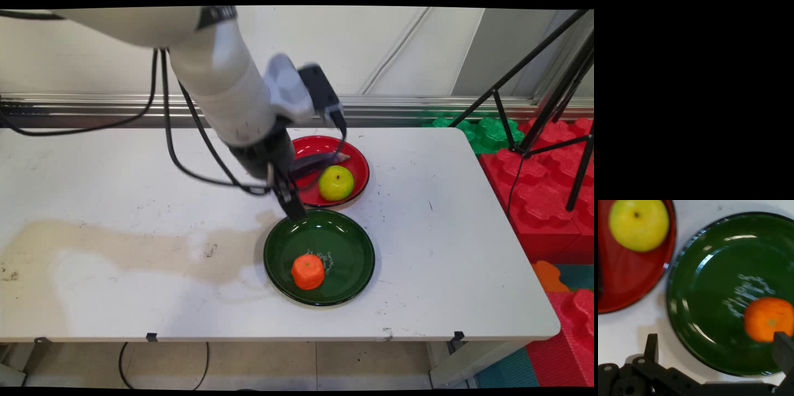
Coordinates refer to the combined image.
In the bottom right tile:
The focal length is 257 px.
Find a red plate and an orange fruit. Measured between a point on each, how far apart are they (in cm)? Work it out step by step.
Red plate: pixel (628, 282), depth ≈ 41.6 cm
Orange fruit: pixel (769, 318), depth ≈ 32.7 cm
Offset across the image ≈ 19.7 cm
Depth offset = 41.6 − 32.7 = 8.9 cm
Total distance = √(offset across the image² + depth offset²) = √(19.7² + 8.9²) = 21.6 cm
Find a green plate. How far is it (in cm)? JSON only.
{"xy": [709, 278], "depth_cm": 39.1}
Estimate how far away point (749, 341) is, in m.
0.376
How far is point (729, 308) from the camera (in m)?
0.383
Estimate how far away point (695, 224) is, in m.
0.401
